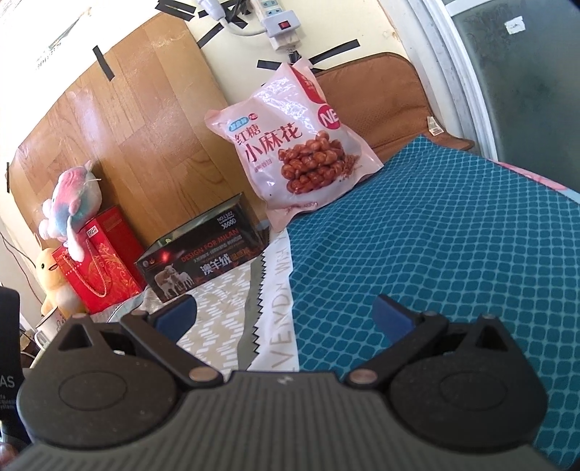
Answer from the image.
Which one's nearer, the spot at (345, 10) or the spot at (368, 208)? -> the spot at (368, 208)
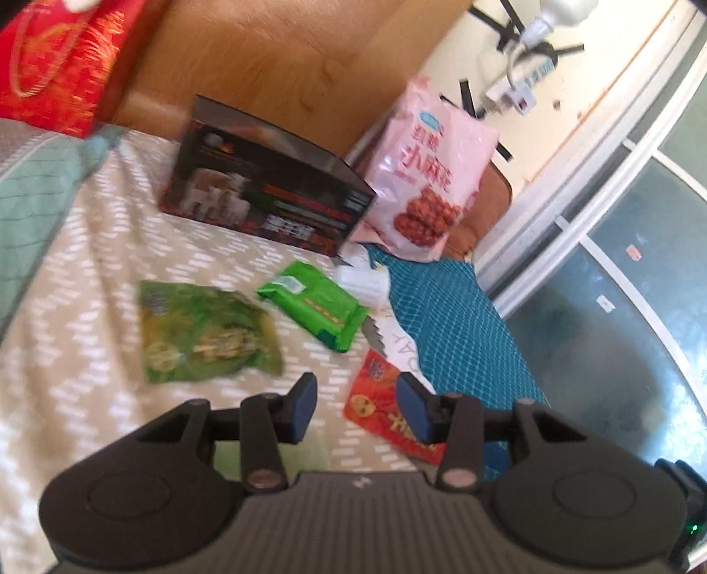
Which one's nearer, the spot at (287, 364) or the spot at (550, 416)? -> the spot at (550, 416)
